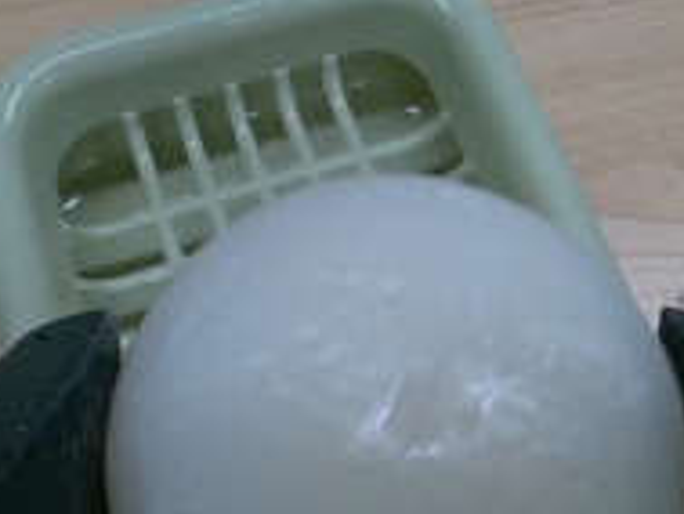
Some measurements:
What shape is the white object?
Rounded, like a ball
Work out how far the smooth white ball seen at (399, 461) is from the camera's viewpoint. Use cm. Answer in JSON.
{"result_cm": 7.1}
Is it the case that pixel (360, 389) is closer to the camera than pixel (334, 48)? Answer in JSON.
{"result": true}
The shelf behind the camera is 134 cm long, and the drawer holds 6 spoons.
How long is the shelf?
The shelf is 134 cm long.
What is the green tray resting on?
The green tray is resting on a light wood-look surface.
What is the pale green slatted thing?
A soap dish or tray
